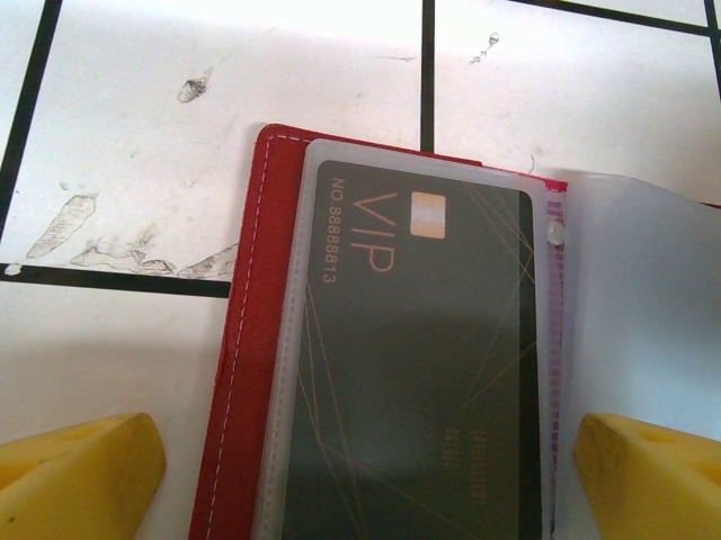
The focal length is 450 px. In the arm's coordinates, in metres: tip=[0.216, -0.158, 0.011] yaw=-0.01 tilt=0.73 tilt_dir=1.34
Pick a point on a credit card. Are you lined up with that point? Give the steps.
Credit card: pixel (414, 438)
Going straight down, the gripper lands at: (365, 434)
Gap right in the image ≈ 0.009 m
Gap up in the image ≈ -0.001 m
Image right, in the arm's axes = (cos(yaw), sin(yaw)) = (cos(-0.01), sin(-0.01)) = (1.000, -0.010)
Image up, in the arm's axes = (-sin(yaw), cos(yaw)) = (0.010, 1.000)
Move = gap right × image right + gap up × image up = 0.009 × (1.000, -0.010) + (-0.001) × (0.010, 1.000) = (0.009, -0.001) m
New position = tip + move = (0.216, -0.158) + (0.009, -0.001) = (0.225, -0.159) m
Distance to move = √(0.009² + (-0.001)²) = 0.009 m
Lined up (within 0.02 m)? 0.009 < 0.02, so yes
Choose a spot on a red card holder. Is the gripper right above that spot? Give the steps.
Red card holder: pixel (227, 494)
Going straight down, the gripper lands at: (365, 434)
Gap right in the image ≈ -0.028 m
Gap up in the image ≈ -0.011 m
Image right, in the arm's axes = (cos(yaw), sin(yaw)) = (cos(-0.01), sin(-0.01)) = (1.000, -0.010)
Image up, in the arm's axes = (-sin(yaw), cos(yaw)) = (0.010, 1.000)
Move = gap right × image right + gap up × image up = -0.028 × (1.000, -0.010) + (-0.011) × (0.010, 1.000) = (-0.028, -0.011) m
New position = tip + move = (0.216, -0.158) + (-0.028, -0.011) = (0.188, -0.169) m
Distance to move = √((-0.028)² + (-0.011)²) = 0.030 m
Lined up (within 0.02 m)? 0.030 ≥ 0.02, so no
